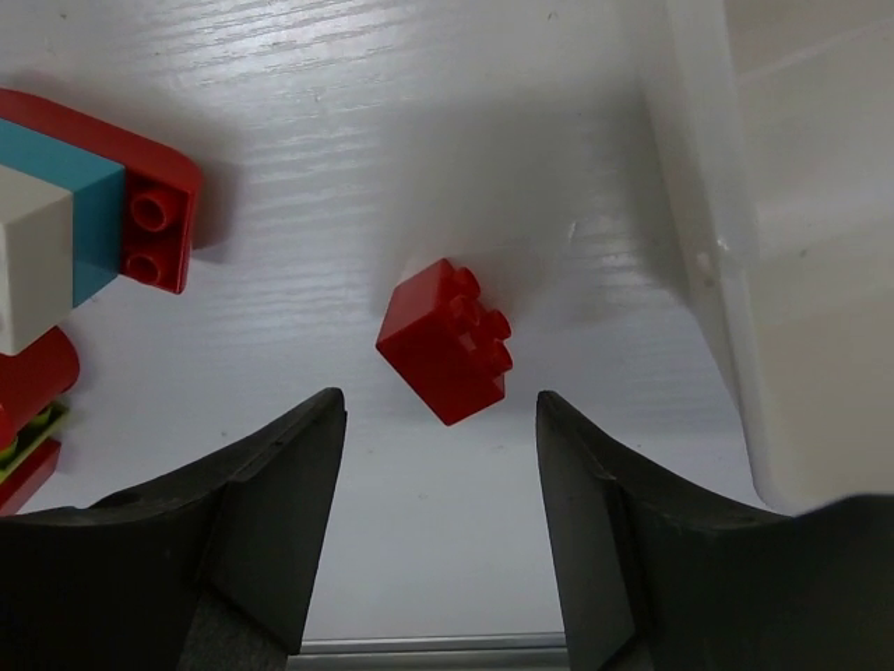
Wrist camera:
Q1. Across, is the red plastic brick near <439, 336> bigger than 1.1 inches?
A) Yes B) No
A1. A) Yes

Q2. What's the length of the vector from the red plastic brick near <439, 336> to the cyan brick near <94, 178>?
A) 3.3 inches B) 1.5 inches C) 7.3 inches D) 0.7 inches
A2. A) 3.3 inches

